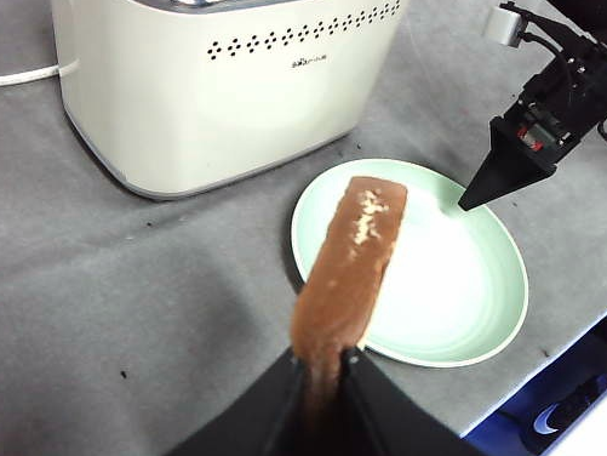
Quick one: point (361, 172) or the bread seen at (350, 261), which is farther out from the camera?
point (361, 172)

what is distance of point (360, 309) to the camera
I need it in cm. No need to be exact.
about 12 cm

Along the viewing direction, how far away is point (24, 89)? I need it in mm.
about 482 mm

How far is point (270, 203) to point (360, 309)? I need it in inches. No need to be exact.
about 14 in

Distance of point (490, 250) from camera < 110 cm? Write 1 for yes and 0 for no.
1

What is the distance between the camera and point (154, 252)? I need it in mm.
about 409 mm

